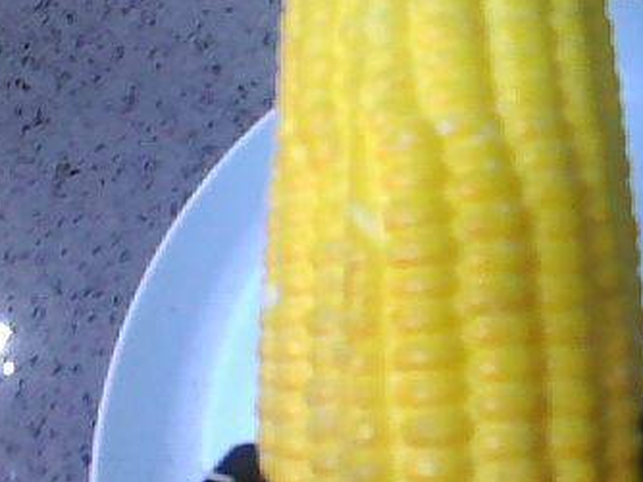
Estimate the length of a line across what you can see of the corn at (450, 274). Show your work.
Actual span ≈ 4.1 cm
Endpoints: (267, 277), (640, 271)
Span in pixels = √((640 - 267)² + (277 - 271)²) = 373 px
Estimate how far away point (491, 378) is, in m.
0.090
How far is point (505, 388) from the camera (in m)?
0.090
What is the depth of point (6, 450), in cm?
23.7
